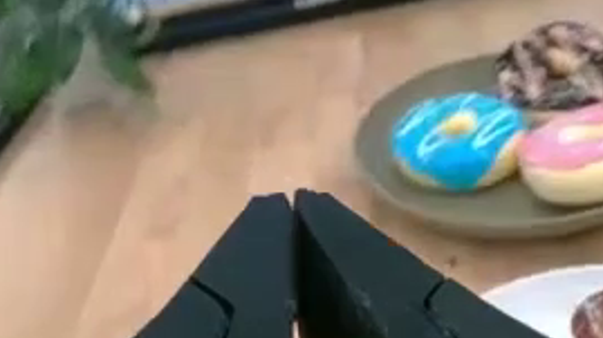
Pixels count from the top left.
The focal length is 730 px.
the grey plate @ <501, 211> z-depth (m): 0.413
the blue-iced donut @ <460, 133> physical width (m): 0.074
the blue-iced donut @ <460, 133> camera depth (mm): 440
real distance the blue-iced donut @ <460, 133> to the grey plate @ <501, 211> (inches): 2.1
